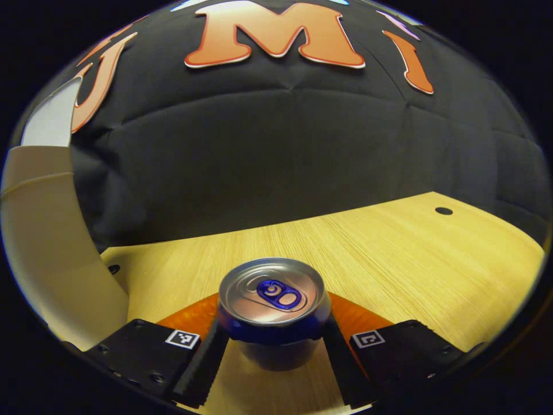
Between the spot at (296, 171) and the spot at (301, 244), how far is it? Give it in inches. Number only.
7.0
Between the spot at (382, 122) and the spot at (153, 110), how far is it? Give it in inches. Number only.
19.4
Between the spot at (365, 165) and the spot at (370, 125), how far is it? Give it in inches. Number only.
4.5
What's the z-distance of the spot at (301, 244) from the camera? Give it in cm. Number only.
38.0
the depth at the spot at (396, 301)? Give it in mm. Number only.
184
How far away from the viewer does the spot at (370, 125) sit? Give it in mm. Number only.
345
